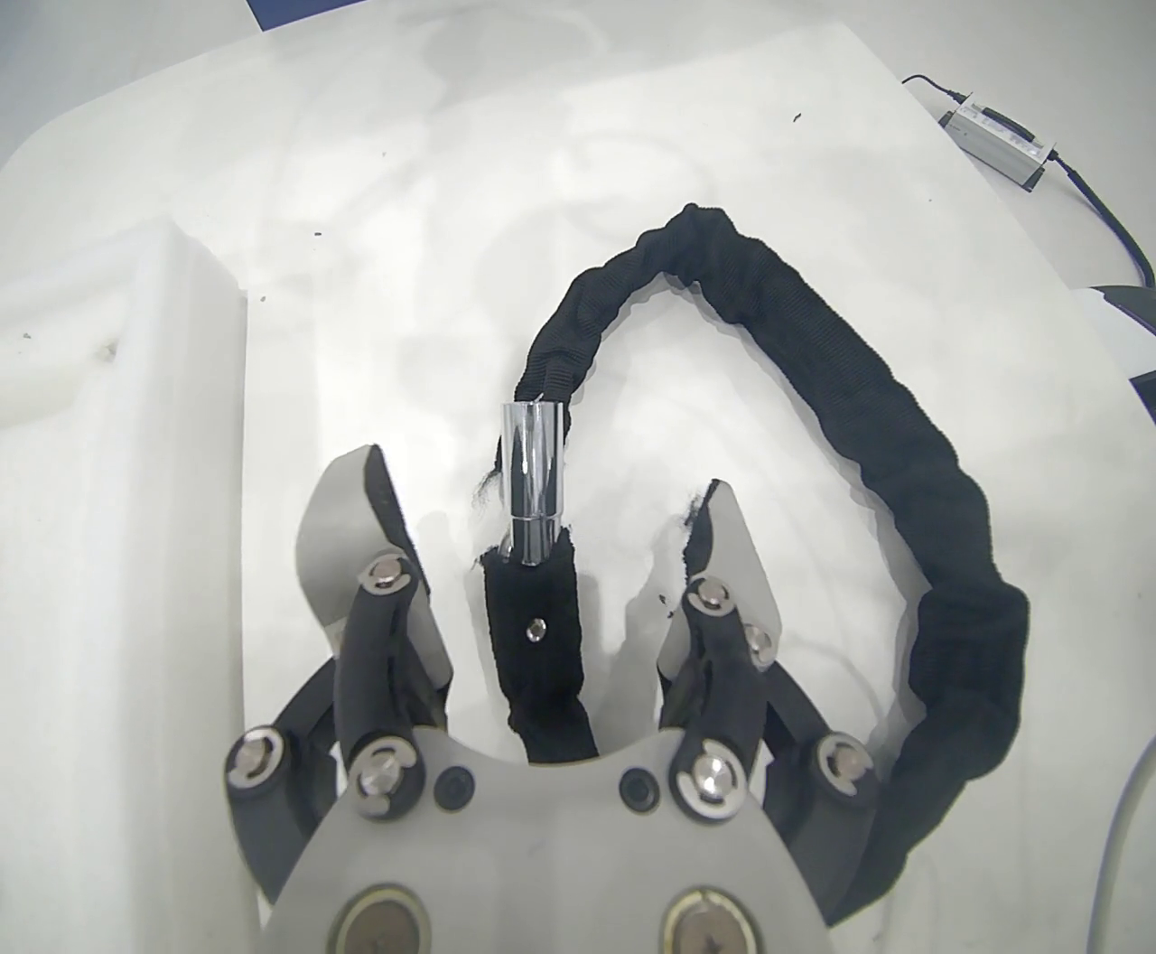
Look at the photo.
Point to the small power adapter.
Answer: (992, 136)
Need to know how long the chrome cylinder is before moving on.
Answer: 5.0 cm
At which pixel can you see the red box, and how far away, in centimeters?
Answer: This photo doesn't show any red box.
